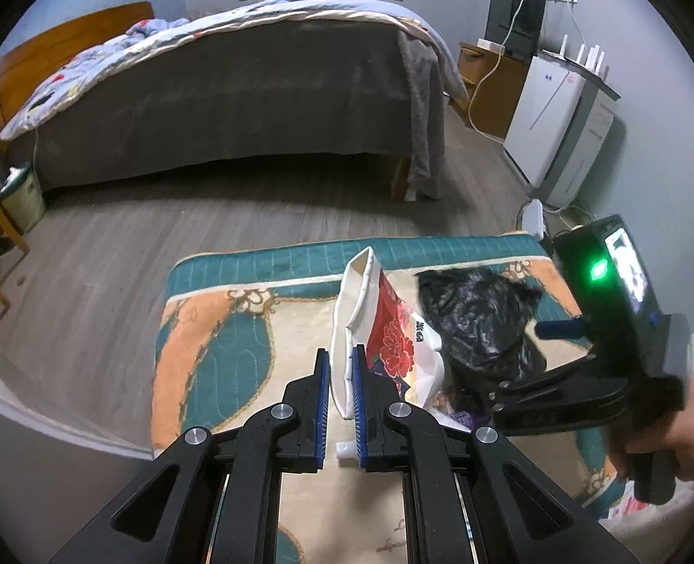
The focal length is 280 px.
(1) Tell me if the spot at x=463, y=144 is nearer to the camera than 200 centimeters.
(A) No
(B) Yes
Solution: (B) Yes
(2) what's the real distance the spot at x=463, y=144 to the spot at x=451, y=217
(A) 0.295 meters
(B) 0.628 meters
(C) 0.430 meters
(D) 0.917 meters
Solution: (B) 0.628 meters
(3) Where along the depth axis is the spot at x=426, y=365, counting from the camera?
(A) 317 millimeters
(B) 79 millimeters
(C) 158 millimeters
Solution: (C) 158 millimeters
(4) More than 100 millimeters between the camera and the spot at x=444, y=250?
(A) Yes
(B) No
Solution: (A) Yes
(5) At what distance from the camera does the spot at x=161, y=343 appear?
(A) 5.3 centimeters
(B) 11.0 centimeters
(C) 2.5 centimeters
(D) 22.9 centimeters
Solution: (D) 22.9 centimeters
